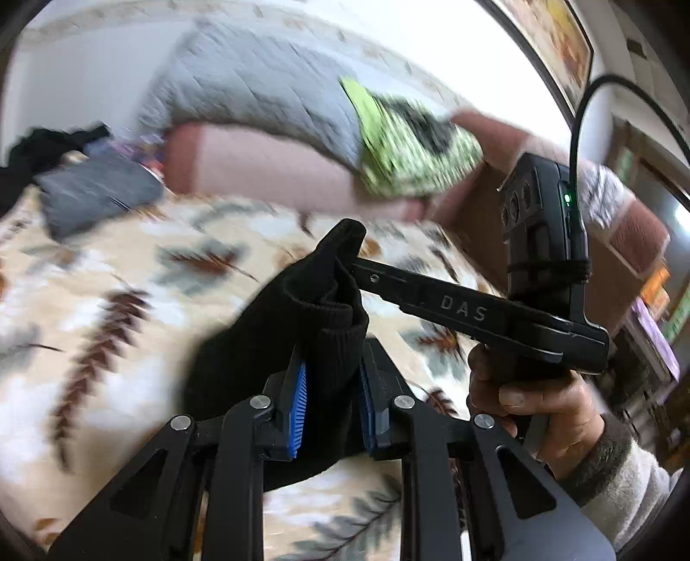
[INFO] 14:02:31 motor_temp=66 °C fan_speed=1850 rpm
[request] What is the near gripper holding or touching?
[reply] It is holding a piece of black fabric between its jaws.
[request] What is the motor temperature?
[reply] The motor temperature is 66 °C.
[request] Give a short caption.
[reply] Handheld grippers handling black fabric on a bed
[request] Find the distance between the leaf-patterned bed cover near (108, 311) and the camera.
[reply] 0.223 metres
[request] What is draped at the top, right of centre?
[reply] A bright green patterned cloth
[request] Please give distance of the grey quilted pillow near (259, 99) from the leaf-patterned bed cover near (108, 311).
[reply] 0.530 metres
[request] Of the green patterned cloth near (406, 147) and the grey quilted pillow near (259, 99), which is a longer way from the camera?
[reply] the green patterned cloth
